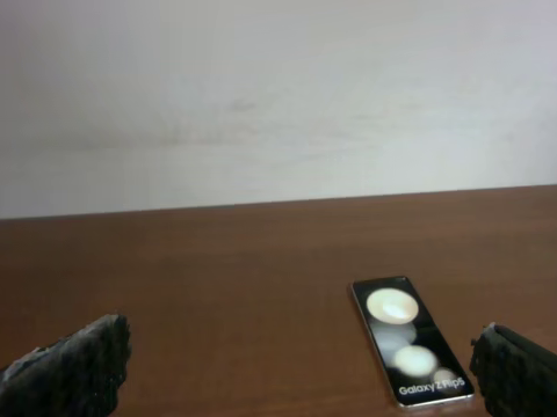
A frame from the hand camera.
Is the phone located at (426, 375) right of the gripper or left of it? Right
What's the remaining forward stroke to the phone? ~0.168 meters
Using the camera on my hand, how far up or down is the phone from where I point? 0.212 meters down
